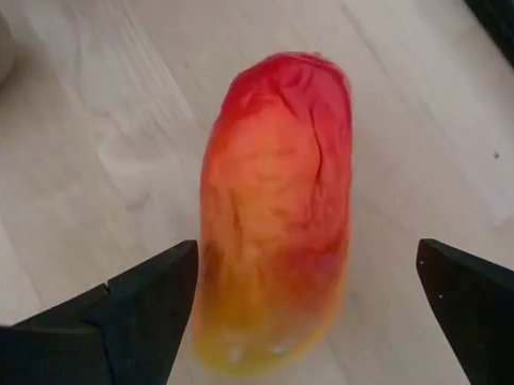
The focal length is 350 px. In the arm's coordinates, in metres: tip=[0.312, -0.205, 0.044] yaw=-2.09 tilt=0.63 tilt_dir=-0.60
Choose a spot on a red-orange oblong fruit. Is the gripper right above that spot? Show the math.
Red-orange oblong fruit: at (272, 203)
Spot straight below the gripper: (307, 252)
Offset right in the picture ≈ -0.012 m
Offset up in the picture ≈ 0.014 m
Picture right, in the arm's axes = (cos(yaw), sin(yaw)) = (cos(-2.09), sin(-2.09)) = (-0.496, -0.868)
Picture up, in the arm's axes = (-sin(yaw), cos(yaw)) = (0.868, -0.496)
Move = offset right * picture right + offset up * picture up = -0.012 * (-0.496, -0.868) + 0.014 * (0.868, -0.496) = (0.018, 0.003) m
Target = tip + move = (0.312, -0.205) + (0.018, 0.003) = (0.330, -0.202) m
Distance to move = sqrt(0.018^2 + 0.003^2) = 0.018 m
Lined up (within 0.02 m)? 0.018 < 0.02, so yes
